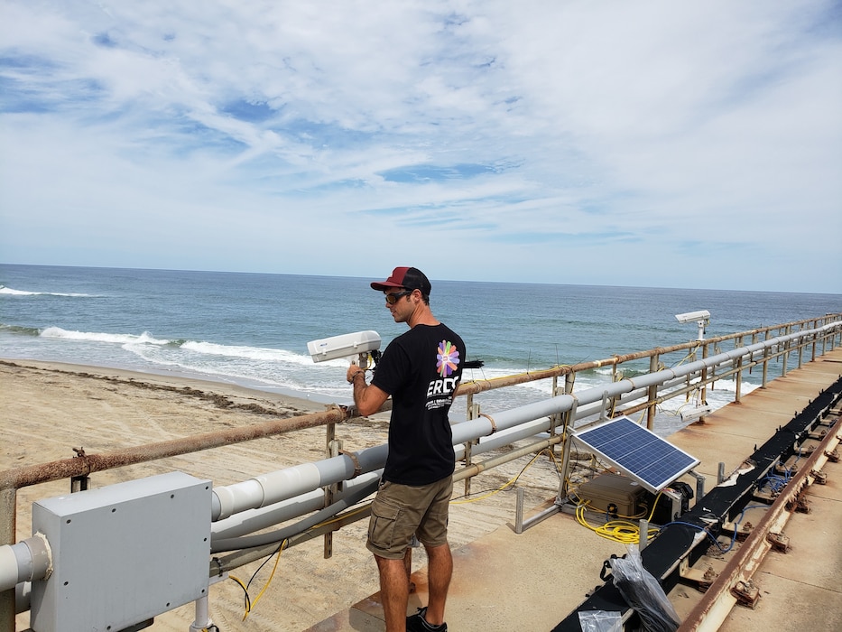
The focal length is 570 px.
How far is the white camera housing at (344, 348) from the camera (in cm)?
282.6
